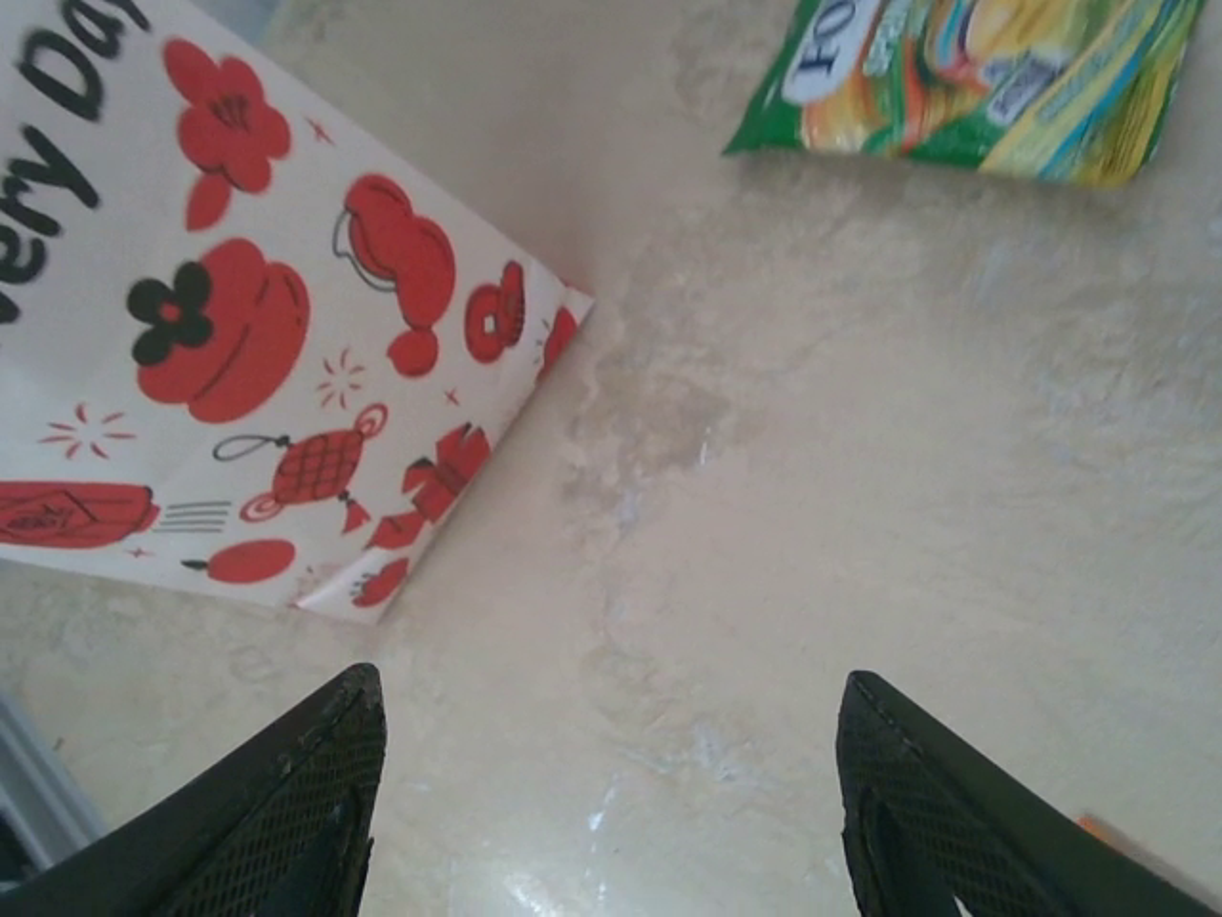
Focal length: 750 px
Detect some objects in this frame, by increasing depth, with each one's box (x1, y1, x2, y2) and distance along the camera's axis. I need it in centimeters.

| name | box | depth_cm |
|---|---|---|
| white red paper bag | [0, 0, 592, 621] | 23.0 |
| green snack packet | [727, 0, 1205, 185] | 27.4 |
| gray metal bar | [0, 693, 107, 871] | 50.1 |

